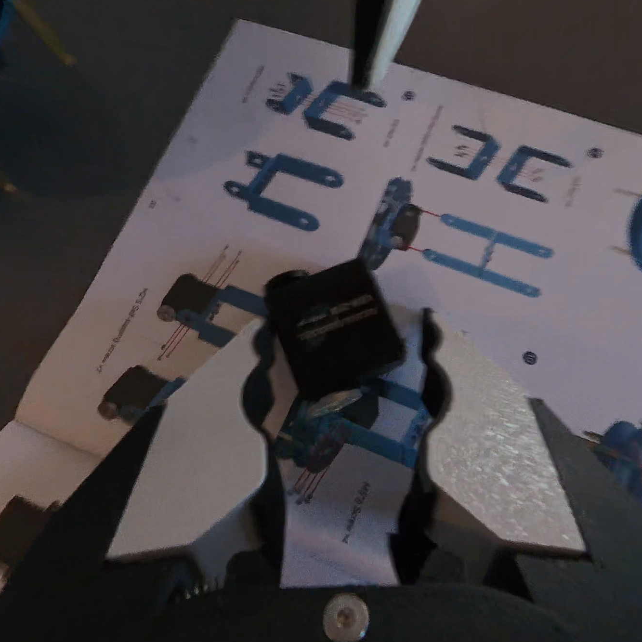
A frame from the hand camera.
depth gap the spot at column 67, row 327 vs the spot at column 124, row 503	99 mm
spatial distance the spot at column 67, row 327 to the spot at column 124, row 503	123 mm
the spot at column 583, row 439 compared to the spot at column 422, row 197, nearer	the spot at column 583, row 439
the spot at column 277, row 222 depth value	170 mm
